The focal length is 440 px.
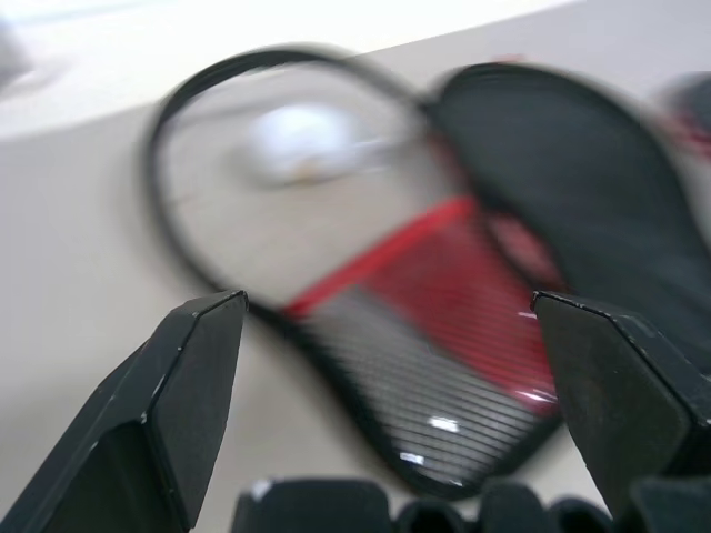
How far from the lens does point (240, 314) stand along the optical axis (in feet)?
0.33

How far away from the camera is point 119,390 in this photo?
62 mm

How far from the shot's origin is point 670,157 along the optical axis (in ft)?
0.98

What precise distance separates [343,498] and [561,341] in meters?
0.06

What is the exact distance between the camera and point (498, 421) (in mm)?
185

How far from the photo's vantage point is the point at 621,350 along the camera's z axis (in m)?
0.07

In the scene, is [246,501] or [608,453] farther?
[608,453]

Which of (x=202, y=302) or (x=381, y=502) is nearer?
(x=381, y=502)

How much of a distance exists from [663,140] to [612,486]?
0.32 m

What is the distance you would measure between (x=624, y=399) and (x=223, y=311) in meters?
0.07

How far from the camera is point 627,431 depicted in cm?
7.0

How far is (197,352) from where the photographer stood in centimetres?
7.3

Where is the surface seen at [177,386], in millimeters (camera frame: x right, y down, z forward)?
(-27, 18, 66)

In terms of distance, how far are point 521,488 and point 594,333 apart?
0.04 m

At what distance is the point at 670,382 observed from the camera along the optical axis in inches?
2.48

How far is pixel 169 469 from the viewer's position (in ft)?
0.21

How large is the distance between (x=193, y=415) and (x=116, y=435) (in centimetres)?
1.5

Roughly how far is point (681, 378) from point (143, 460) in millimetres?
78

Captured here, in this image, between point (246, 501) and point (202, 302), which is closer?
point (246, 501)

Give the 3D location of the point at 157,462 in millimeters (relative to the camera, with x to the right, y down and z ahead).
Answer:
(-28, 27, 61)

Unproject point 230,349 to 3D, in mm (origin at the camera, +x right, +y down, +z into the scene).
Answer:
(-27, 17, 94)
